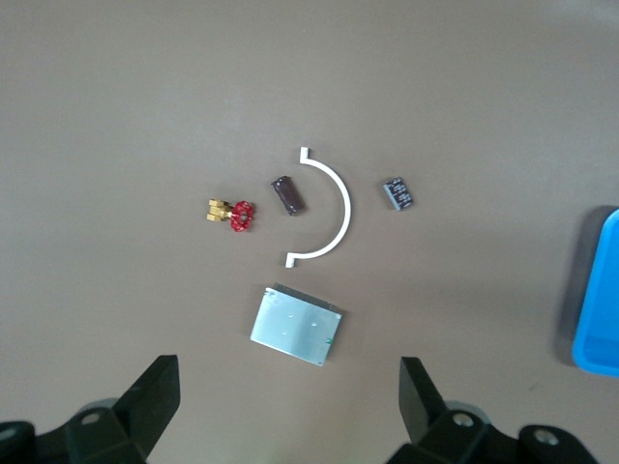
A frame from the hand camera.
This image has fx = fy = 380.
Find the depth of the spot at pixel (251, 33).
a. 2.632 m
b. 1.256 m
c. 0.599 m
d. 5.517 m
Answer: c
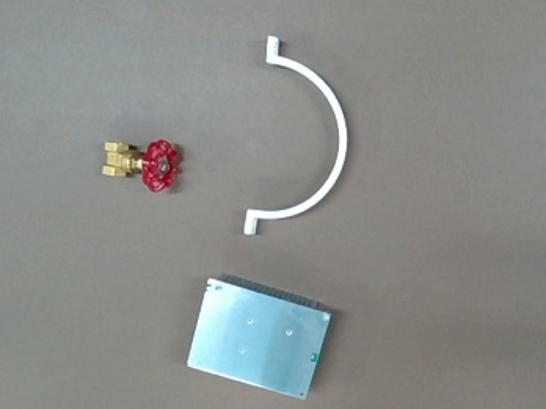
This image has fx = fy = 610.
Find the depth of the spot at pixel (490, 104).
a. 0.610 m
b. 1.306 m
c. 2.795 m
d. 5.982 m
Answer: a
